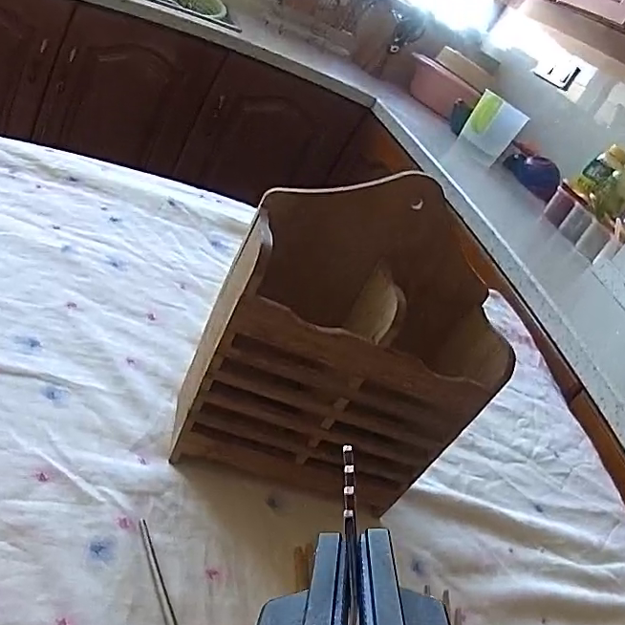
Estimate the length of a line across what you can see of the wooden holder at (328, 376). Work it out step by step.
Physical size ≈ 18.4 cm
Edge pixels: (316, 491), (399, 176)
Apparent size = sqrt((399 - 316)^2 + (491 - 176)^2) = 326 px
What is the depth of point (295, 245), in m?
0.303
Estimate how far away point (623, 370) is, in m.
0.701
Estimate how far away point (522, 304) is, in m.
0.773
